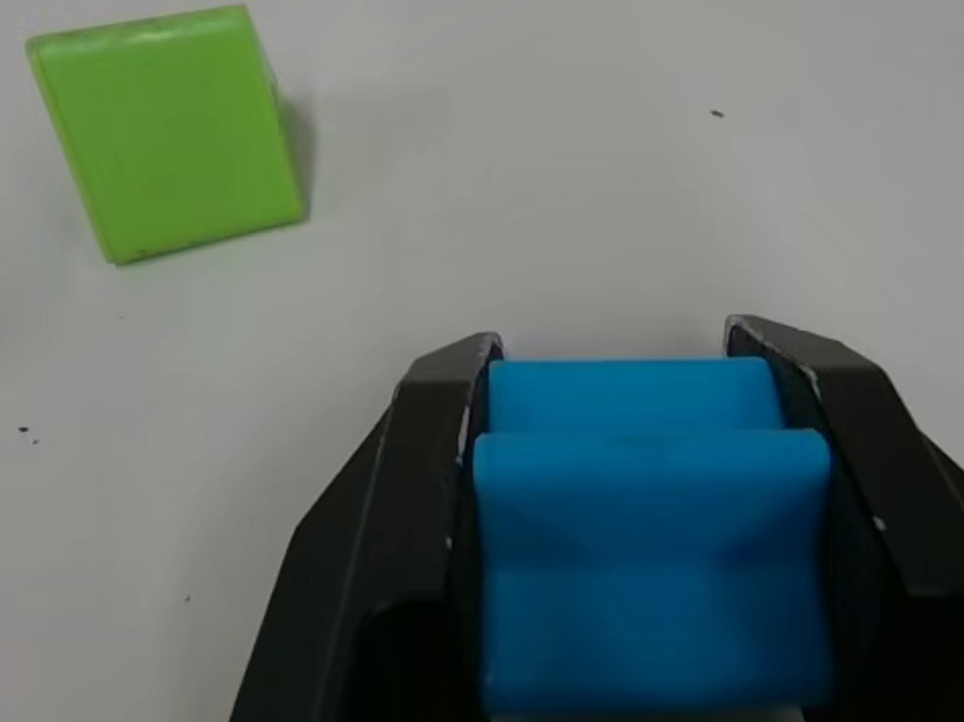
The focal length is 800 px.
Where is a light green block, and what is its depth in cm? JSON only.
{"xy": [163, 128], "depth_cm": 12.4}
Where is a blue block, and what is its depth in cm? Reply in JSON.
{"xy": [650, 532], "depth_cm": 6.8}
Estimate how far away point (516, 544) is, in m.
0.068
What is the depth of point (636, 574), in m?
0.069
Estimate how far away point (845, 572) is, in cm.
6.3
